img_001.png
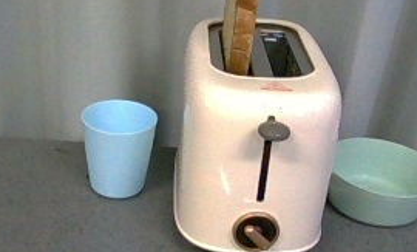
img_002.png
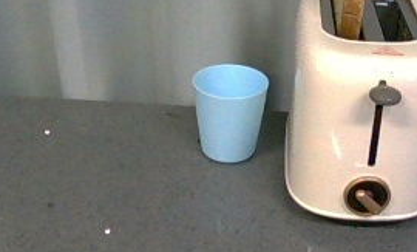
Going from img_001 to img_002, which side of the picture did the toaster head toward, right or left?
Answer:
Right
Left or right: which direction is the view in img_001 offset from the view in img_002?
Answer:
Right
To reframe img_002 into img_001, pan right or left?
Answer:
Right
